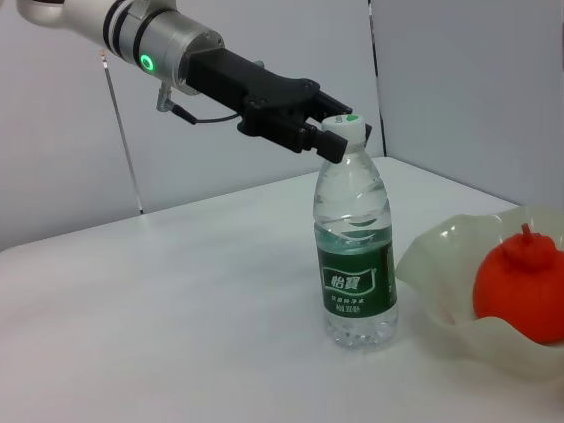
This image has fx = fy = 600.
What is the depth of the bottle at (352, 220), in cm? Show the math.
Physical size ~ 18.4 cm
Edge pixels: (345, 115), (361, 346)
Apparent size = sqrt((361 - 345)**2 + (346 - 115)**2) = 232 px
Distance from the camera = focal length * physical size / apparent size = 600 * 18.4 / 232 = 47.6 cm
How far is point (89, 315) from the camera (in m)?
0.60
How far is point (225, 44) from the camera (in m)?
0.86
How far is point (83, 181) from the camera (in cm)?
84.4
